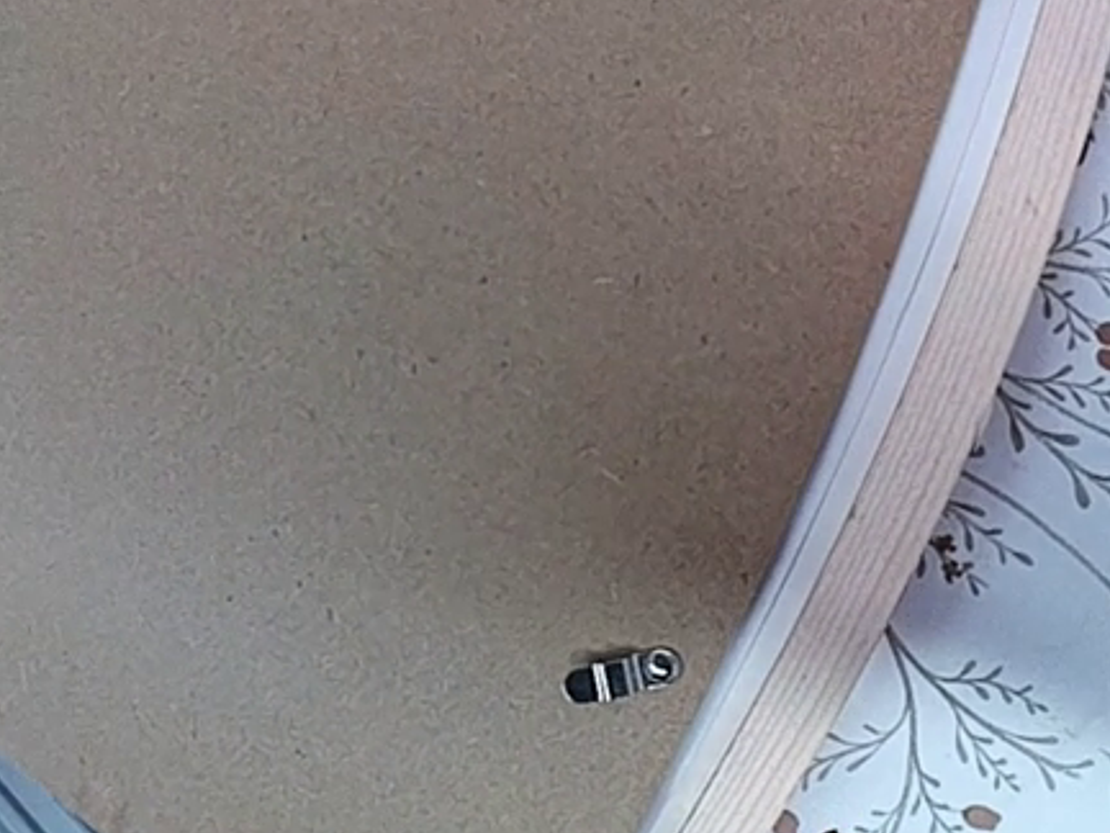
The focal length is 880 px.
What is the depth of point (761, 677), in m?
0.160
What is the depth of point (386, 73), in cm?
17.5
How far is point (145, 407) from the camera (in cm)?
19.3
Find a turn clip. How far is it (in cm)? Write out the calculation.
Position in the image: (623, 674)
Endpoints: (563, 688), (682, 664)
Apparent span = √((682 − 563)² + (688 − 664)²) = 121 px
Actual span ≈ 2.4 cm
Depth = focal length × actual span ÷ apparent span = 880 × 2.4 ÷ 121 = 17.5 cm
